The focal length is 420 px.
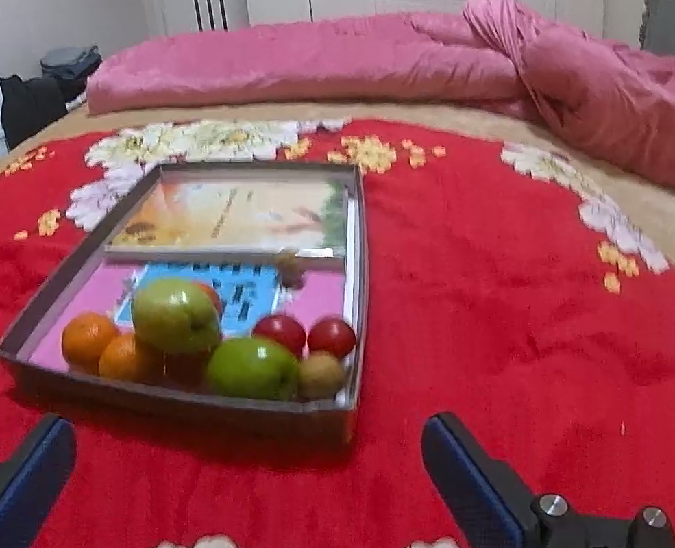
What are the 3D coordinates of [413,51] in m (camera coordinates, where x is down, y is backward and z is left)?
(-0.435, -0.740, -0.168)

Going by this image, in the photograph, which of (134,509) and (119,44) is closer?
(134,509)

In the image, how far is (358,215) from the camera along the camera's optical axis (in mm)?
375

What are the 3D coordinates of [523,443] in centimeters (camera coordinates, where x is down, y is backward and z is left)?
(8.9, -20.2, -10.6)

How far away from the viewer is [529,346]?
266 millimetres

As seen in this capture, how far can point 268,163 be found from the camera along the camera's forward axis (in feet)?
1.438

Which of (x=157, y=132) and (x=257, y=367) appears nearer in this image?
(x=257, y=367)

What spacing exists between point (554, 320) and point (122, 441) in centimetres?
29.5

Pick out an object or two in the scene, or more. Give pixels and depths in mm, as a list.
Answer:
- green apple (253, 368): 192 mm

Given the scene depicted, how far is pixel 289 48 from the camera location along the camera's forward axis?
0.774 meters

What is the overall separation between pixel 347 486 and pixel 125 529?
113 millimetres

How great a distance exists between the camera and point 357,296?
0.938 ft

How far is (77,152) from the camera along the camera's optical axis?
526 millimetres

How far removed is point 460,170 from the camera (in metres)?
0.451

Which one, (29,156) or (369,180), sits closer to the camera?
(369,180)

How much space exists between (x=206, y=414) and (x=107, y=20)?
3167 mm

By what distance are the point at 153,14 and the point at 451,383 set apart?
12.164 feet

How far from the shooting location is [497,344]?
0.267 metres
